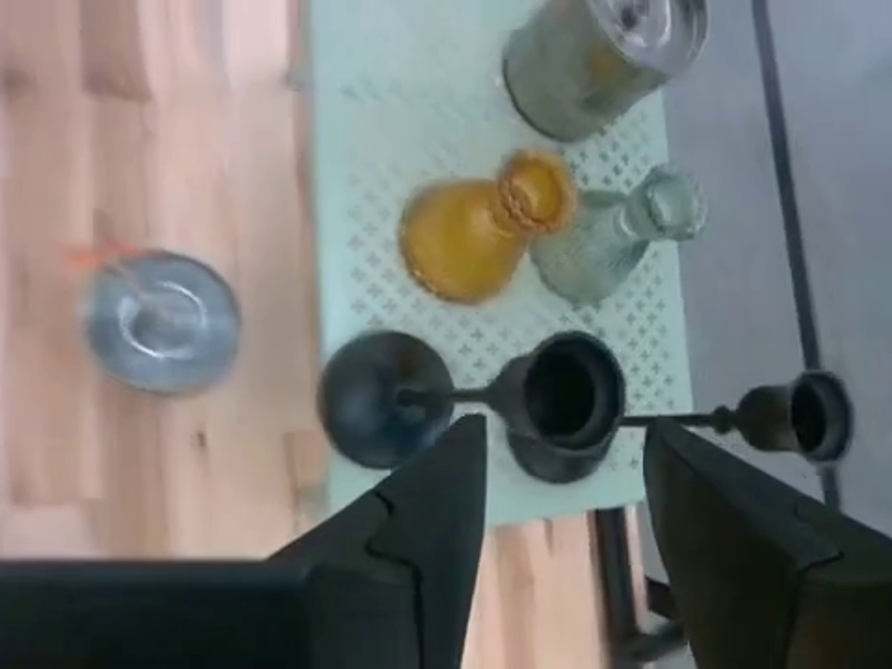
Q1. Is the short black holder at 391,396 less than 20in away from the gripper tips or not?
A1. Yes.

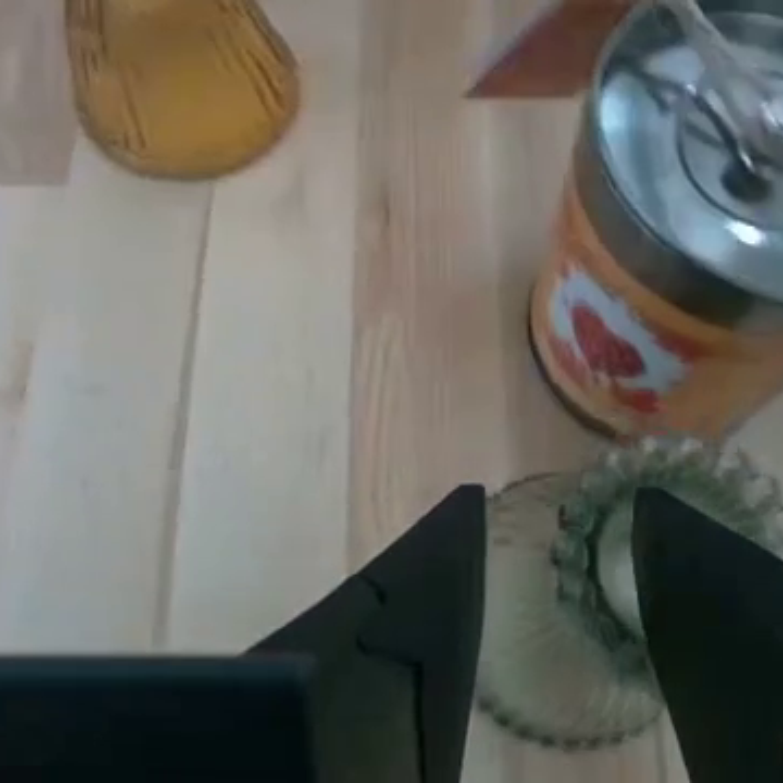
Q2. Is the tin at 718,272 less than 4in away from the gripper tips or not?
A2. Yes.

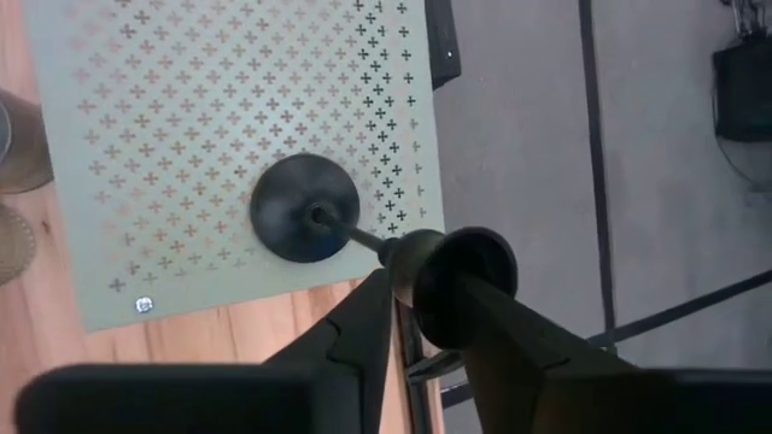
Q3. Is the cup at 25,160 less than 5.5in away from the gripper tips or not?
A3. No.

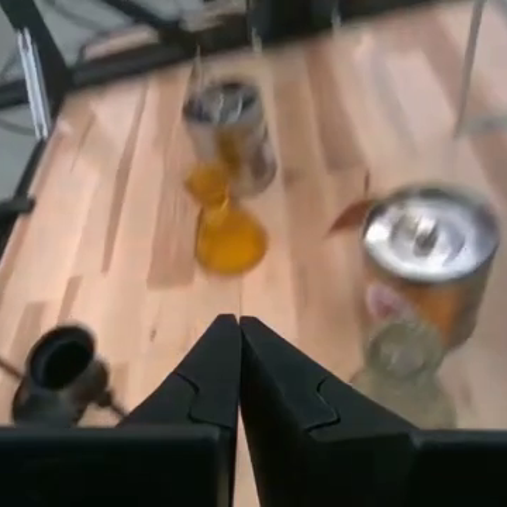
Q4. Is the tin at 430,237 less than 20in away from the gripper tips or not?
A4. Yes.

